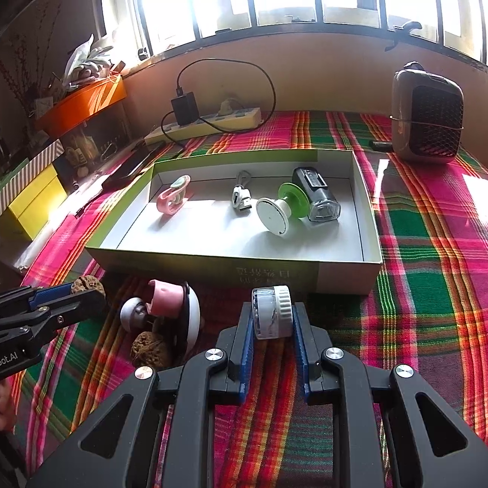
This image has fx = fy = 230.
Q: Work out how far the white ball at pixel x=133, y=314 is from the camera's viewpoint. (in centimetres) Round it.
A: The white ball at pixel x=133, y=314 sits about 13 centimetres away.
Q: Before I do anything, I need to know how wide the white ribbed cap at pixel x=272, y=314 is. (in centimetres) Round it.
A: About 2 centimetres, judging by the image.
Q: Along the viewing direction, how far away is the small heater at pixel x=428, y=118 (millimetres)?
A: Close to 205 millimetres.
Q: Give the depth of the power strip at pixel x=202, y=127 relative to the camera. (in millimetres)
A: The camera is 395 millimetres from the power strip at pixel x=202, y=127.
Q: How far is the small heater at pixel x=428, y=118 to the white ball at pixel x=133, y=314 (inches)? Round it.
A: Roughly 15 inches in a straight line.
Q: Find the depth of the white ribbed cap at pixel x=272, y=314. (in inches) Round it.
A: 4 inches.
